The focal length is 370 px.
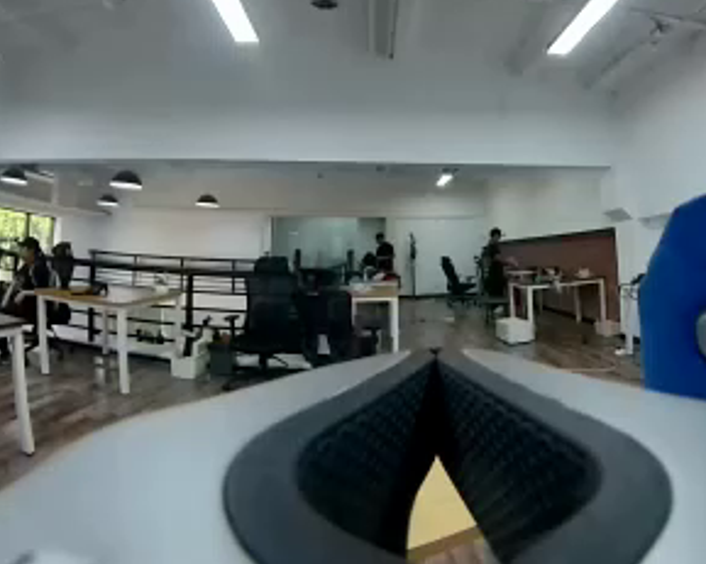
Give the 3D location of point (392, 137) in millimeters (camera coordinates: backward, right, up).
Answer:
(-3672, 381, 1508)

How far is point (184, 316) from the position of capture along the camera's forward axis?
4114 millimetres

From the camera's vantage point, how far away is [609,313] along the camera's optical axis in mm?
4386

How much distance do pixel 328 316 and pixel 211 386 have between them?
54.28 inches

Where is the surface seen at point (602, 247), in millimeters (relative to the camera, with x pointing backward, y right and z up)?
(-4394, 3406, 306)

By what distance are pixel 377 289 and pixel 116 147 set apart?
351.1 centimetres

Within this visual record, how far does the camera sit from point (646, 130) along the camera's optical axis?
299.0cm

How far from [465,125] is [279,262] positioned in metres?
2.427

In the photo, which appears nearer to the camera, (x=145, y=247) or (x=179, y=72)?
(x=179, y=72)

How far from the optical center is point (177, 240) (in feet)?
20.020

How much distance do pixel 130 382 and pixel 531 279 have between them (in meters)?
4.770

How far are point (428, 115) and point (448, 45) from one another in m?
0.861

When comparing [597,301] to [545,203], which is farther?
[545,203]

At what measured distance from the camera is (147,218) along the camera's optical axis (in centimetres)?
607.4

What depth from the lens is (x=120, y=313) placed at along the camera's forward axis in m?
2.931

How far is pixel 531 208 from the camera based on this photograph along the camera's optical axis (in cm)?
552.8

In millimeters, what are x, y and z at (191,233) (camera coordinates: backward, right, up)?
(-6091, -2679, 708)

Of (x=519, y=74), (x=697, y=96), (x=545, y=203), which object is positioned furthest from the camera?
(x=545, y=203)

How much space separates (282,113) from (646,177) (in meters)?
4.151

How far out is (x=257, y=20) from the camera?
130.36 inches

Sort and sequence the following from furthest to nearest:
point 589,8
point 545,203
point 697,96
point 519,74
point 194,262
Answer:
point 194,262, point 545,203, point 519,74, point 697,96, point 589,8

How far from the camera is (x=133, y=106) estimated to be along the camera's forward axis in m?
3.799
